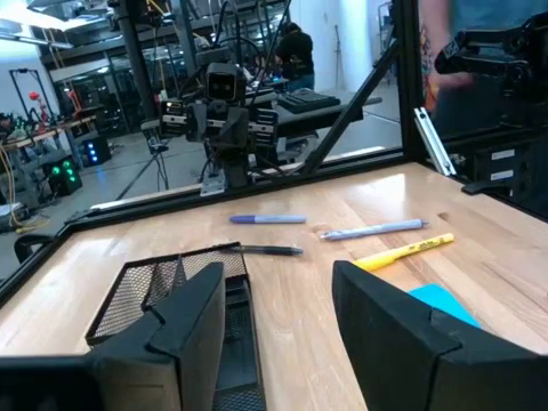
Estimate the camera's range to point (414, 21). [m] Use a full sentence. The camera sees point (414, 21) at a depth of 0.686 m.
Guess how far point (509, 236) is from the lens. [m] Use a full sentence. From the viewpoint of this photo, point (509, 236) is 0.450 m away.
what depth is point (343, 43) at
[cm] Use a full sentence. In this image, the depth of point (343, 43) is roughly 524.5 cm.
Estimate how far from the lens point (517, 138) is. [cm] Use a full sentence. From the viewpoint of this photo, point (517, 138) is 78.1 cm away.
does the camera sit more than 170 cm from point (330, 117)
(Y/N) N
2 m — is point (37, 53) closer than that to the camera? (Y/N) N
